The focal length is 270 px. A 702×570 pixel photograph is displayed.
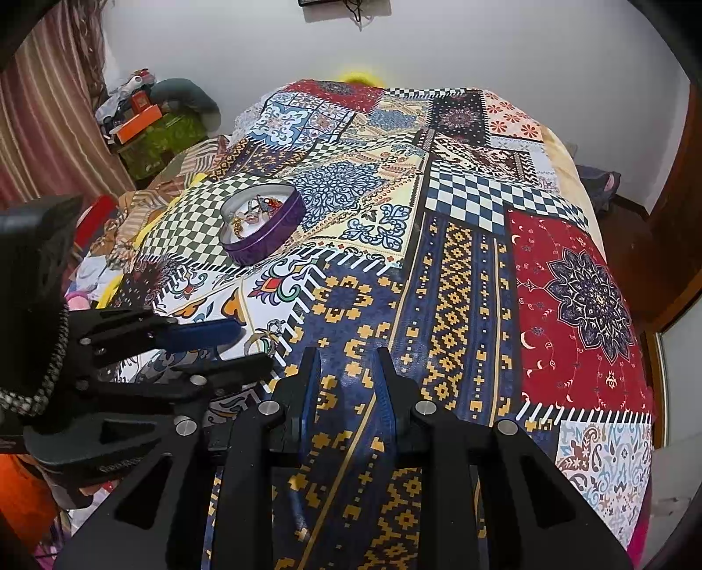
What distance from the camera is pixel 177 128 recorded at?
1183 mm

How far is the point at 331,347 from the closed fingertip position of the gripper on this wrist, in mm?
35

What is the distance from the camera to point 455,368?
14.5 centimetres

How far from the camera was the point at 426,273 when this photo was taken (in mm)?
200

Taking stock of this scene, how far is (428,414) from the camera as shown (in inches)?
2.91

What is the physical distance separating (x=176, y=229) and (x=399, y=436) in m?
0.39

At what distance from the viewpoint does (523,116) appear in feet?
1.43

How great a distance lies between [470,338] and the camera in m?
0.16

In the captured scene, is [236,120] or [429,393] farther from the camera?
[236,120]

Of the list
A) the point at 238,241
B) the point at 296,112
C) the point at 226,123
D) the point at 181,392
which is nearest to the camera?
the point at 181,392

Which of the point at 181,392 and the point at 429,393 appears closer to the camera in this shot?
the point at 181,392

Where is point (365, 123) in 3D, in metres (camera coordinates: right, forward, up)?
(0.053, 0.534, 0.380)

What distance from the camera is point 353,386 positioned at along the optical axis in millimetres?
144

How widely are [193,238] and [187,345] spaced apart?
22.4 cm

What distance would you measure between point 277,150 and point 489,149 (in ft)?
1.42

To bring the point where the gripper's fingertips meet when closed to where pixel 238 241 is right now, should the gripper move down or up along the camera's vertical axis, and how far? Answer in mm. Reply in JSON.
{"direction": "up", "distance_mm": 83}

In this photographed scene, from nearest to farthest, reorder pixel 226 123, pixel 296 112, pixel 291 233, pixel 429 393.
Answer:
1. pixel 429 393
2. pixel 291 233
3. pixel 296 112
4. pixel 226 123

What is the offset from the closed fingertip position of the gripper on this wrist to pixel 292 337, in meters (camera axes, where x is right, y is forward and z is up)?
(-0.033, 0.044, 0.006)

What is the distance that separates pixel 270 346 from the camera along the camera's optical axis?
17.3 cm

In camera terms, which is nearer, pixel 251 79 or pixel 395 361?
pixel 395 361

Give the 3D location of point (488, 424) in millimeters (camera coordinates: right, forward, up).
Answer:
(80, 120, -74)

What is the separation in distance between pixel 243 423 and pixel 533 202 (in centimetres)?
33.5

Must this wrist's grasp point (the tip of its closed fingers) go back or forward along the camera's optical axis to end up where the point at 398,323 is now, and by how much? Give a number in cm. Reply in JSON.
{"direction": "forward", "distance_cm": 3.7}

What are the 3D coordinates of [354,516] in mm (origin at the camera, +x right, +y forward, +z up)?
(5, 86, -97)

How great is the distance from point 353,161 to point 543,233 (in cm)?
25.8

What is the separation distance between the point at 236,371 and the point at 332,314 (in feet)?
0.24

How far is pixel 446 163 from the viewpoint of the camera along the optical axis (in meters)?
0.33
